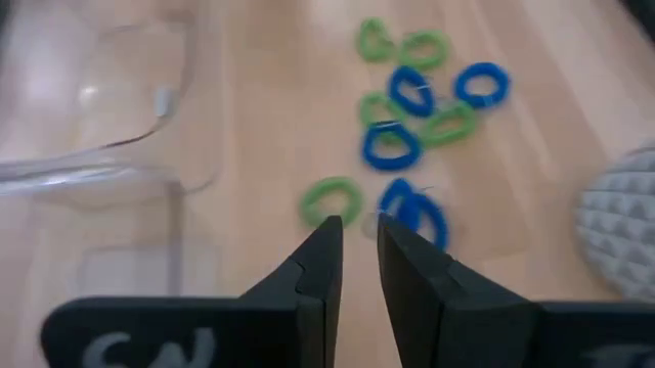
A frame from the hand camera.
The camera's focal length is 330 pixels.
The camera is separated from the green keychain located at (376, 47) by 35.3 centimetres.
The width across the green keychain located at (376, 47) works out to 3.8 centimetres.
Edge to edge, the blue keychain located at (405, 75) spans 5.4 centimetres.
